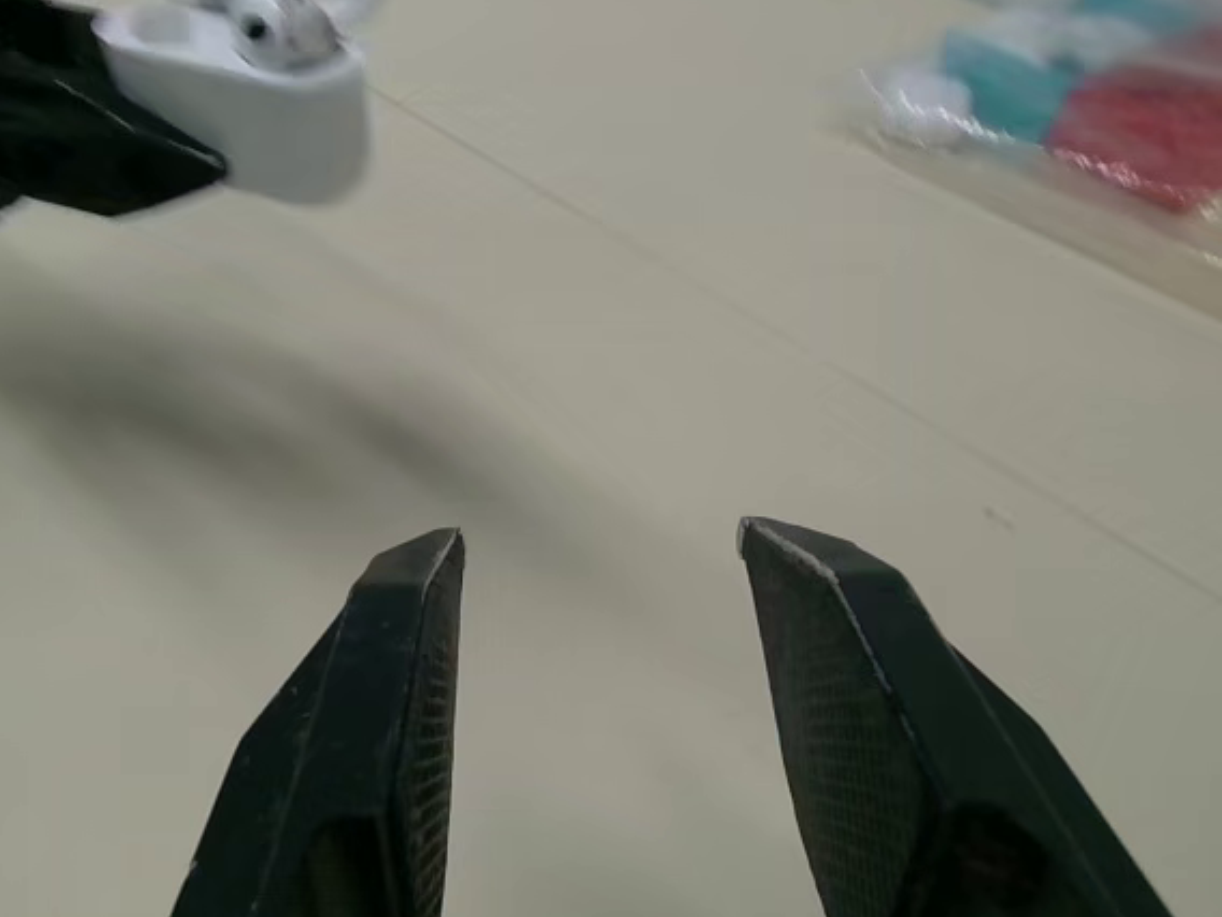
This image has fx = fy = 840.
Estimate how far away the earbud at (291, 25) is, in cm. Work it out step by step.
True span ~ 1.8 cm
Edge pixels: (235, 25), (334, 25)
Span in the image = 334 - 235 = 99 px
Distance = focal length * true span / span in the image = 840 * 1.8 / 99 = 15.3 cm
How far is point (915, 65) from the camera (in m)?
0.444
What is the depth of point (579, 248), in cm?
35.2
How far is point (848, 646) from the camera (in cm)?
6.9
